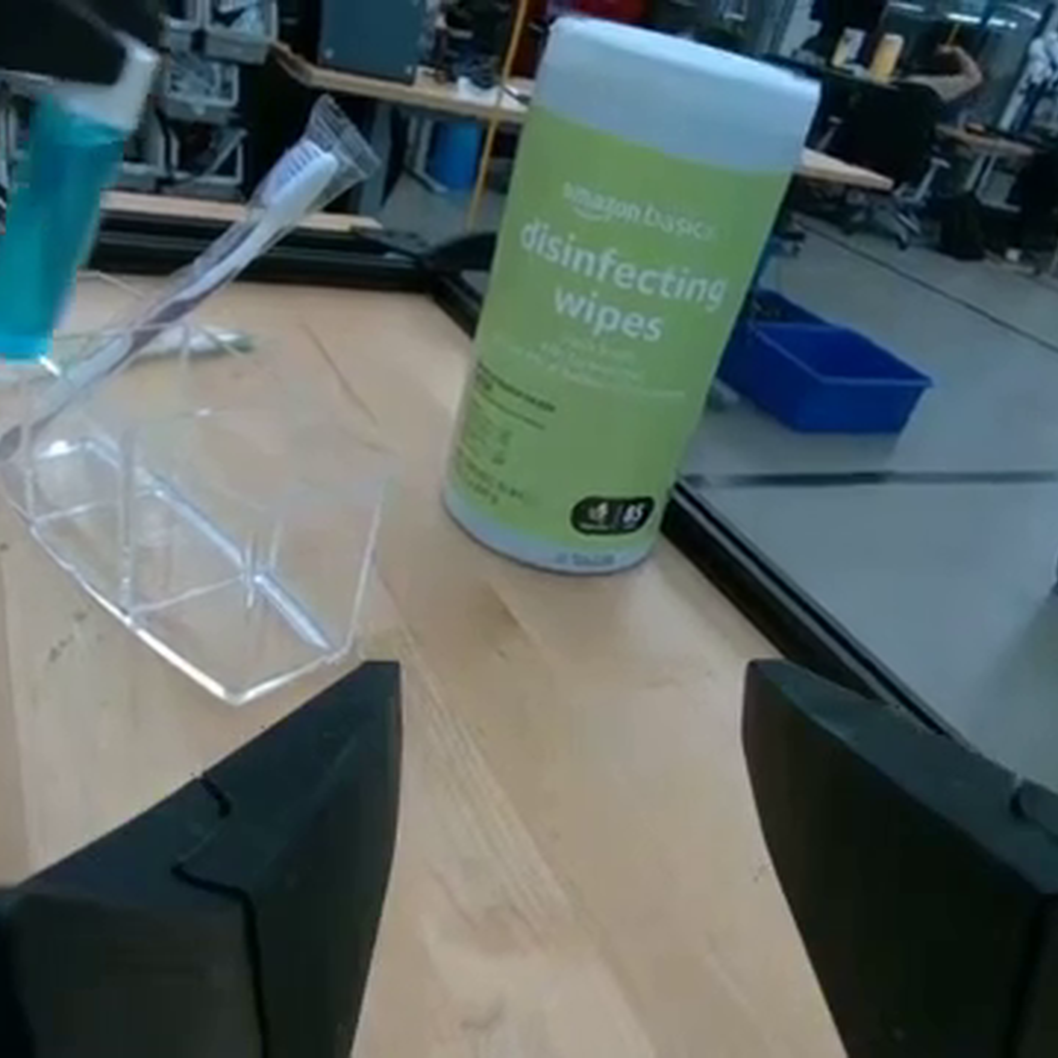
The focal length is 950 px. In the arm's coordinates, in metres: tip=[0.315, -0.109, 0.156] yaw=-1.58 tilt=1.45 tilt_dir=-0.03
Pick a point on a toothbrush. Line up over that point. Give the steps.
Toothbrush: at (251, 227)
Where the gripper would land: below the image
Offset right in the image ≈ -0.094 m
Offset up in the image ≈ 0.271 m
Image right, in the arm's axes = (cos(yaw), sin(yaw)) = (cos(-1.58), sin(-1.58)) = (-0.009, -1.000)
Image up, in the arm's axes = (-sin(yaw), cos(yaw)) = (1.000, -0.009)
Move = offset right * image right + offset up * image up = -0.094 * (-0.009, -1.000) + 0.271 * (1.000, -0.009) = (0.272, 0.092) m
New position = tip + move = (0.315, -0.109) + (0.272, 0.092) = (0.587, -0.017) m
Length of the move = sqrt(0.272^2 + 0.092^2) = 0.287 m
Lined up to begin with (within 0.02 m)? 0.287 >= 0.02, so no
